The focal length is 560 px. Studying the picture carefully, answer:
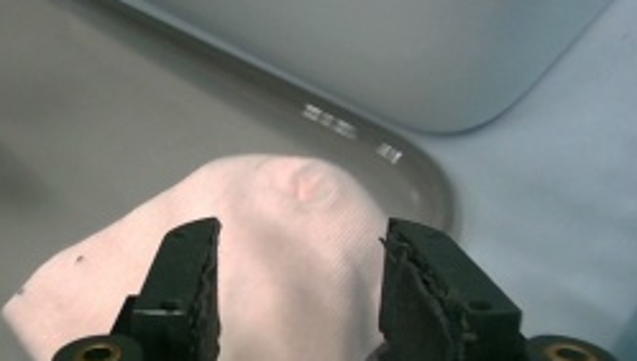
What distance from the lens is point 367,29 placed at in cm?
16.3

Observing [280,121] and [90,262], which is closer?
[90,262]

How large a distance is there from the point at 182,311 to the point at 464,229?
4.49 inches

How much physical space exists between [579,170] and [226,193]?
0.108 m

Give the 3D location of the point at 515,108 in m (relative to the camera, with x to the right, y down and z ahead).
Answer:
(0.063, -0.023, 0.192)

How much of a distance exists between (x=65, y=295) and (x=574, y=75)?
174mm

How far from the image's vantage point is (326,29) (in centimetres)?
17.5

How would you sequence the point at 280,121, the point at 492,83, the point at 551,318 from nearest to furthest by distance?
the point at 551,318 → the point at 492,83 → the point at 280,121

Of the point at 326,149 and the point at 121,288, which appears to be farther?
the point at 326,149

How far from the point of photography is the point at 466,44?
15.3 cm

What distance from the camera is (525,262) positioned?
0.158 meters

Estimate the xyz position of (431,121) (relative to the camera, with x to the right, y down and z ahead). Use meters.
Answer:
(0.034, -0.018, 0.178)

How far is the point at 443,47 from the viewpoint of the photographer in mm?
154

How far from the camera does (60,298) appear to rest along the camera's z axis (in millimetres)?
111

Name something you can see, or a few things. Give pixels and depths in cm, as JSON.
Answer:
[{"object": "pink sock", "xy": [277, 293], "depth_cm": 10.0}]

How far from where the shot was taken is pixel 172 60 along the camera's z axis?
0.745 feet

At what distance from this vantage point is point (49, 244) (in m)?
0.176

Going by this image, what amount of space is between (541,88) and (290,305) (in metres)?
0.136
